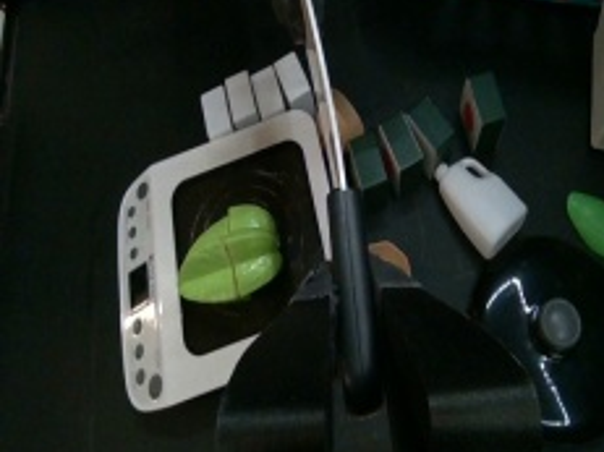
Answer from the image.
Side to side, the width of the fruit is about 5.0 cm.
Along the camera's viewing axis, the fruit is 27.6 cm out.
